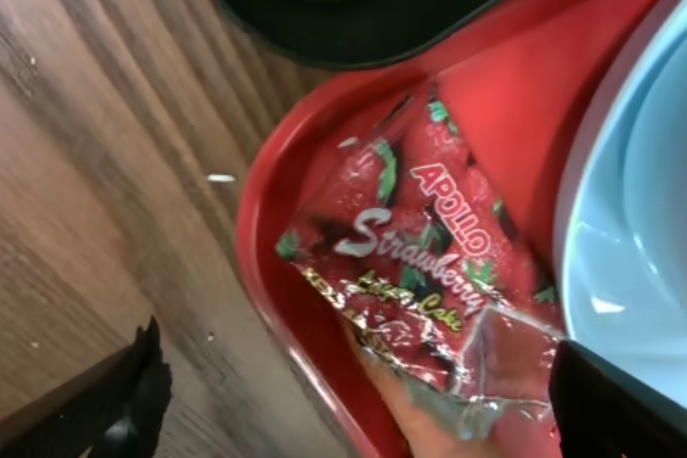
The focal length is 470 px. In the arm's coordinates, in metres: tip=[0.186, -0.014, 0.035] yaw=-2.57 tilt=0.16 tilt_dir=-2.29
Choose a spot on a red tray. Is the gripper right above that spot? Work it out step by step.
Red tray: pixel (519, 68)
Spot straight below the gripper: (339, 290)
Offset right in the image ≈ 0.052 m
Offset up in the image ≈ 0.052 m
Image right, in the arm's axes = (cos(yaw), sin(yaw)) = (cos(-2.57), sin(-2.57)) = (-0.841, -0.541)
Image up, in the arm's axes = (-sin(yaw), cos(yaw)) = (0.541, -0.841)
Move = offset right * image right + offset up * image up = 0.052 * (-0.841, -0.541) + 0.052 * (0.541, -0.841) = (-0.016, -0.072) m
Target = tip + move = (0.186, -0.014) + (-0.016, -0.072) = (0.170, -0.086) m
Distance to move = sqrt((-0.016)^2 + (-0.072)^2) = 0.074 m
Lined up (within 0.02 m)? 0.074 >= 0.02, so no
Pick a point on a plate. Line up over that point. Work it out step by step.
Plate: pixel (608, 262)
Spot straight below the gripper: (339, 290)
Offset right in the image ≈ 0.089 m
Offset up in the image ≈ -0.007 m (measured in the arm's xy plane; from this camera angle, the point appears above the landing spot)
Image right, in the arm's axes = (cos(yaw), sin(yaw)) = (cos(-2.57), sin(-2.57)) = (-0.841, -0.541)
Image up, in the arm's axes = (-sin(yaw), cos(yaw)) = (0.541, -0.841)
Move = offset right * image right + offset up * image up = 0.089 * (-0.841, -0.541) + (-0.007) * (0.541, -0.841) = (-0.079, -0.042) m
Target = tip + move = (0.186, -0.014) + (-0.079, -0.042) = (0.107, -0.056) m
Distance to move = sqrt((-0.079)^2 + (-0.042)^2) = 0.089 m
Lined up before the move (within 0.02 m)? 0.089 >= 0.02, so no
